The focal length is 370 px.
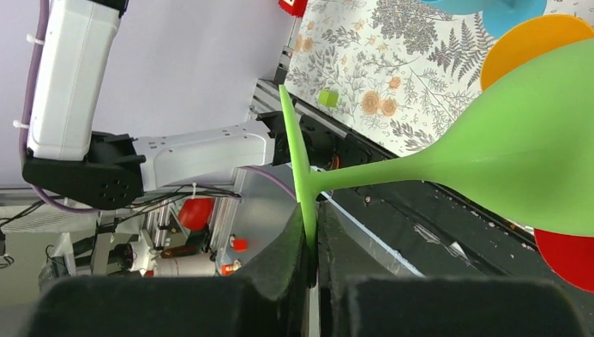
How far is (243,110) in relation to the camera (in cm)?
91.8

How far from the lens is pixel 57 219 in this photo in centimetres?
79.0

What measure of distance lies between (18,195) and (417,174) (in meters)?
0.830

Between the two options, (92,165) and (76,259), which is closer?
(92,165)

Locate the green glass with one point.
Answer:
[568,151]

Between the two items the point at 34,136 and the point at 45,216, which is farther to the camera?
the point at 45,216

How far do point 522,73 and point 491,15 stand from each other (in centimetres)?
40.0

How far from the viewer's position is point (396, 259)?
56.9 centimetres

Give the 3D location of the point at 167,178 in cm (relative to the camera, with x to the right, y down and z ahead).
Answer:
(-17.2, 1.4, 50.6)

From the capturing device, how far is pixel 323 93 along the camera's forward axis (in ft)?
2.222

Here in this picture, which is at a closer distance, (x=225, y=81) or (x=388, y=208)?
(x=388, y=208)

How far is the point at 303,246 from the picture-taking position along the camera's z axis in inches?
3.83

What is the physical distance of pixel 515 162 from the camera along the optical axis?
12.0 cm

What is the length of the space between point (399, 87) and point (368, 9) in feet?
0.523

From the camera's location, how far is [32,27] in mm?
634

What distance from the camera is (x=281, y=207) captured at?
2.666ft

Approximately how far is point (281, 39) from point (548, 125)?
0.812 metres

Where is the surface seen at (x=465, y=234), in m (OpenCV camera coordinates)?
(0.223, 0.088, 0.480)
